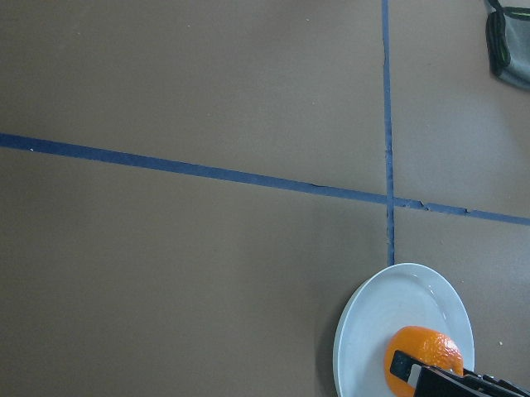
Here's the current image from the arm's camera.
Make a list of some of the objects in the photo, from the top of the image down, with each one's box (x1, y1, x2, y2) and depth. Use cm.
- gray fabric pouch: [486, 0, 530, 89]; 57.9 cm
- white plate: [333, 263, 475, 397]; 41.6 cm

